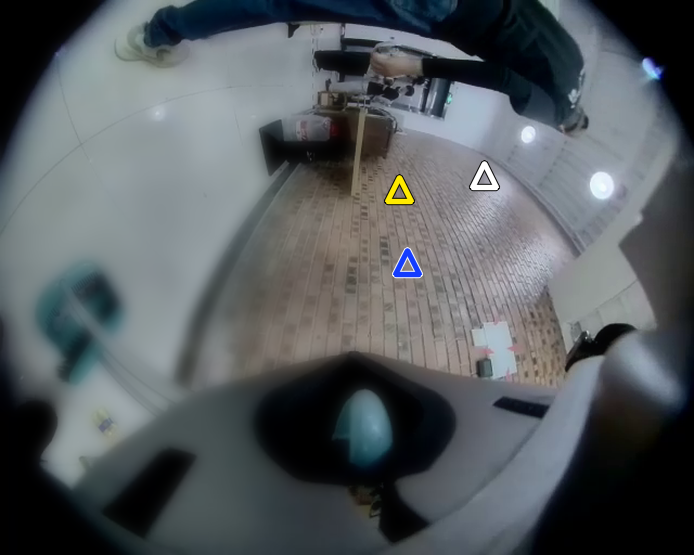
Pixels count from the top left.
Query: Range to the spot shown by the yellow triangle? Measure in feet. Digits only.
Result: 4.3
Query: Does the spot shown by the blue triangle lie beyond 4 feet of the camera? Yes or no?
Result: No
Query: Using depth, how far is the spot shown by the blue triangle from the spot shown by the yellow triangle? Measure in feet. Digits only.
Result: 2.8
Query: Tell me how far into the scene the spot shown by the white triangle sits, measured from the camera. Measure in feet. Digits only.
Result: 7.1
